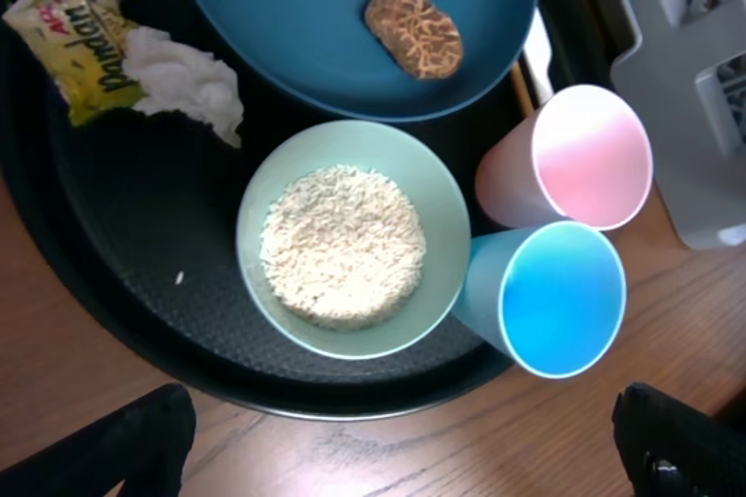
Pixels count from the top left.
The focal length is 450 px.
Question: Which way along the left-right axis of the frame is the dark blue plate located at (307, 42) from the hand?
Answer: left

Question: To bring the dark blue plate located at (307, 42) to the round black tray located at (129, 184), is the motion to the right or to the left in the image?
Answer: left

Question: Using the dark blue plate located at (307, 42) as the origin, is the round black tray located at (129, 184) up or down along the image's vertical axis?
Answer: down

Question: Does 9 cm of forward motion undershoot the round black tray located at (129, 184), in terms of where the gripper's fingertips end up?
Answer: yes

